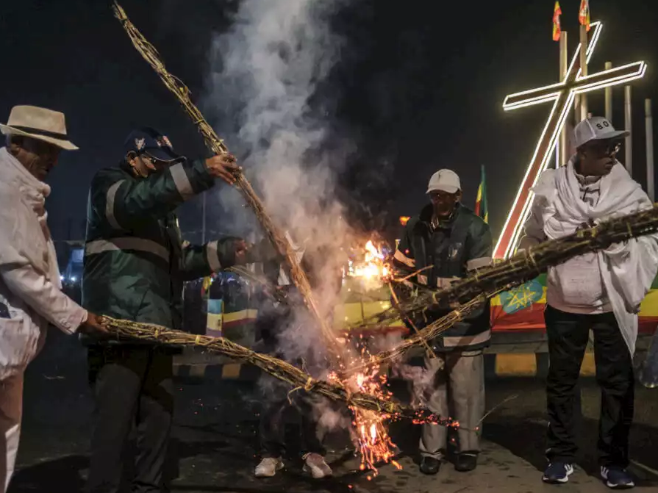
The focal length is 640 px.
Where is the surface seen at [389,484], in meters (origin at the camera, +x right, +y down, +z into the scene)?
(0.44, 1.74, 4.68)

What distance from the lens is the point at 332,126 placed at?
578 cm

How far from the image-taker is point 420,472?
4.96 metres

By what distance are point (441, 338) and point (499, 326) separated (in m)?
5.50

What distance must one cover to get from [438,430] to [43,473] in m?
3.10

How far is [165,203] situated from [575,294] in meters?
2.86

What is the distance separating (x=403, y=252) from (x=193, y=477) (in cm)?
246

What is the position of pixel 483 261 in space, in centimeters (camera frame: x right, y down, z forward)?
(123, 12, 509)

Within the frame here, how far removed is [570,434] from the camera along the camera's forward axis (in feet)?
15.2

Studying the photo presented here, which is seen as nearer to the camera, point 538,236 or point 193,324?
point 538,236

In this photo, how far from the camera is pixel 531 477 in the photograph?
4.73m

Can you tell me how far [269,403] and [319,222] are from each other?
1529 millimetres

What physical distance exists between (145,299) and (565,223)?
116 inches

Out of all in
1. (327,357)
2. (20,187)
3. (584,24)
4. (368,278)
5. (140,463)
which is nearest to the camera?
(20,187)

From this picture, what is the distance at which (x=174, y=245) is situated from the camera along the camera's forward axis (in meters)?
4.44

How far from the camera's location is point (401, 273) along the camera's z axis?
5.44m

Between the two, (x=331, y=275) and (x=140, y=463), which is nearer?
(x=140, y=463)

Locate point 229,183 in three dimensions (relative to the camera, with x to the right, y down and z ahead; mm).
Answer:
(-607, -387, 3993)

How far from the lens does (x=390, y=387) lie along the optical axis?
8838 millimetres

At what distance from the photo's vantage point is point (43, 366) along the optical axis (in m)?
11.9

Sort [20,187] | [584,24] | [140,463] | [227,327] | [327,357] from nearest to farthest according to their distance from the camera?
[20,187], [140,463], [327,357], [227,327], [584,24]

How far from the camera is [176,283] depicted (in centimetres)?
444

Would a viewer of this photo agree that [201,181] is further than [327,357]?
No
